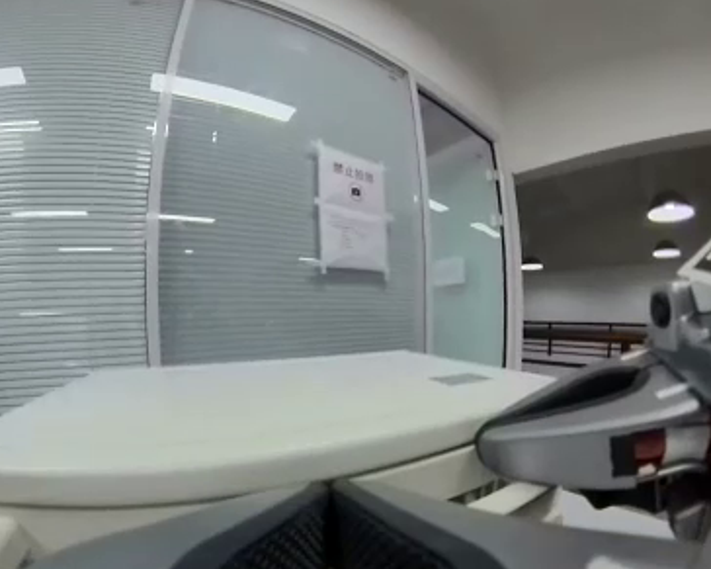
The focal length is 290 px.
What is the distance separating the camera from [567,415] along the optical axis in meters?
0.109

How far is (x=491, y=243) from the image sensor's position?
75.05 inches

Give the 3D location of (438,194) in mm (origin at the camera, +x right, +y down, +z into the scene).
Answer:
(443, -483, 1579)

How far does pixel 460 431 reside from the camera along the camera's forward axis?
0.476 ft

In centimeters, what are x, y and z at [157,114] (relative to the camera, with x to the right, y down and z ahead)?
(-55.6, -53.0, 71.7)

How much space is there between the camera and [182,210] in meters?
0.746

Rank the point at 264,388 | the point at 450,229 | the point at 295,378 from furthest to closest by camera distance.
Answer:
the point at 450,229
the point at 295,378
the point at 264,388

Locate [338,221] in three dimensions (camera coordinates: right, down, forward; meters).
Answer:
(-0.057, -0.224, 1.059)

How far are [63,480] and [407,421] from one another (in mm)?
161

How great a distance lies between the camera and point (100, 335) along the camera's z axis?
0.571 meters

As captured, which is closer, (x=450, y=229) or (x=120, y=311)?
(x=120, y=311)

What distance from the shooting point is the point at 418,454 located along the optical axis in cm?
13.6

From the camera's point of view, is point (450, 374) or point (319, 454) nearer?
point (319, 454)

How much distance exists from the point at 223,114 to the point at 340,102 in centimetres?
49.8

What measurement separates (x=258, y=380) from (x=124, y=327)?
2.085 feet

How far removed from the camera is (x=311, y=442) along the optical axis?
0.375 feet

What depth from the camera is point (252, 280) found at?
0.851 metres

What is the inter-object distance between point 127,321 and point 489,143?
2339mm

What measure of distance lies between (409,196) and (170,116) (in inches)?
37.93

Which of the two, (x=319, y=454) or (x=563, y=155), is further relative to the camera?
(x=563, y=155)

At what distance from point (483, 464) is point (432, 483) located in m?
0.028

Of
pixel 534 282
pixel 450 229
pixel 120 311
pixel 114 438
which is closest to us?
pixel 114 438

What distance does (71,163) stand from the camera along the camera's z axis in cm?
56.3
